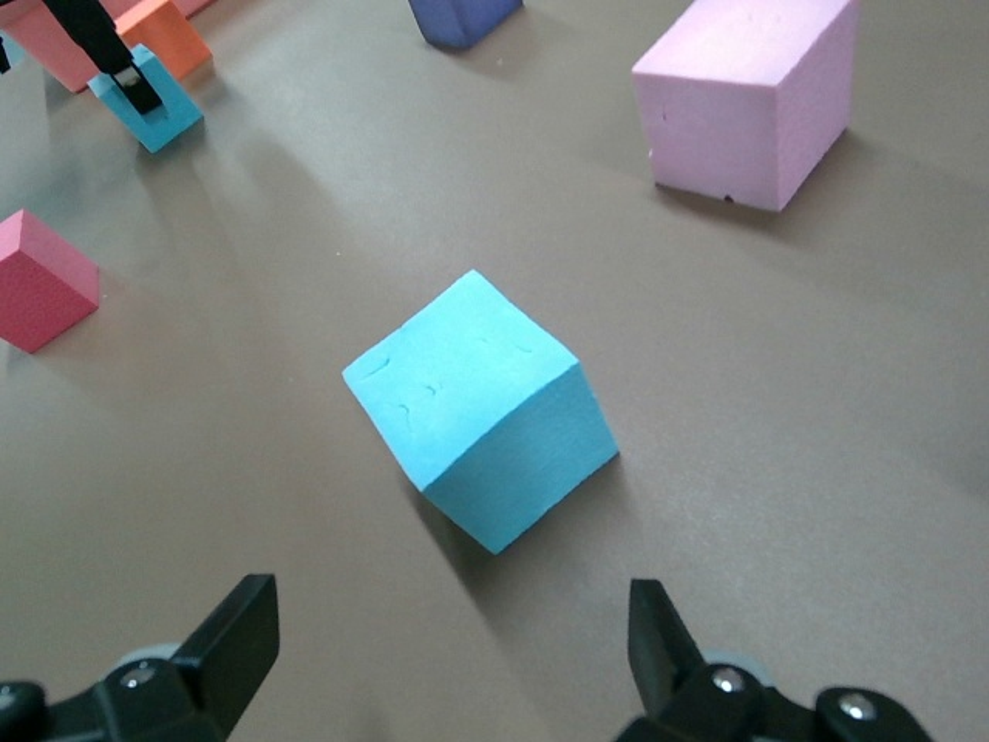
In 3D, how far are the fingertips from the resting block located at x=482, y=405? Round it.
0.05 m
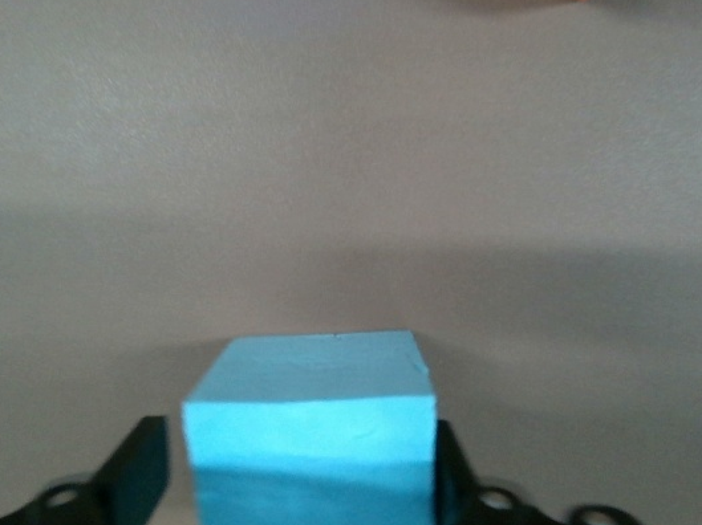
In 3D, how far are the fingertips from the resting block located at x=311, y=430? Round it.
0.04 m
